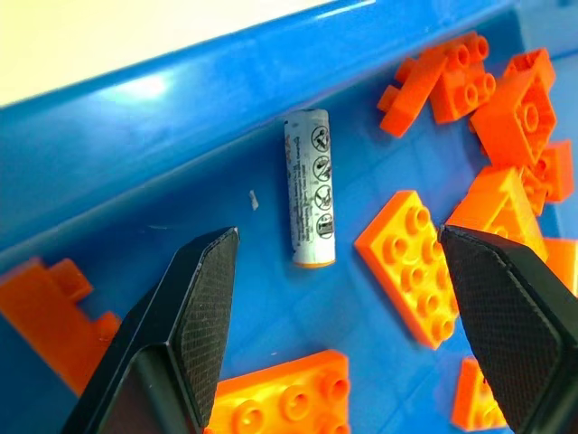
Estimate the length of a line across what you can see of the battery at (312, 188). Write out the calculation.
Actual size ~ 1.3 cm
Opposite edges: (288, 190), (331, 187)
Size in the image = sqrt((331 - 288)**2 + (190 - 187)**2) = 43 px
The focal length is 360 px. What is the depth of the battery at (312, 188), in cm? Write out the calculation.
Distance = focal length * actual size / size in the image = 360 * 1.3 / 43 = 10.9 cm
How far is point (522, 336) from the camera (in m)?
0.065
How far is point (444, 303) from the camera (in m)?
0.142
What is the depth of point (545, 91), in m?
0.155
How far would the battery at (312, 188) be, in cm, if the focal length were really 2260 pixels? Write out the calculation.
Distance = focal length * actual size / size in the image = 2260 * 1.3 / 43 = 68.3 cm
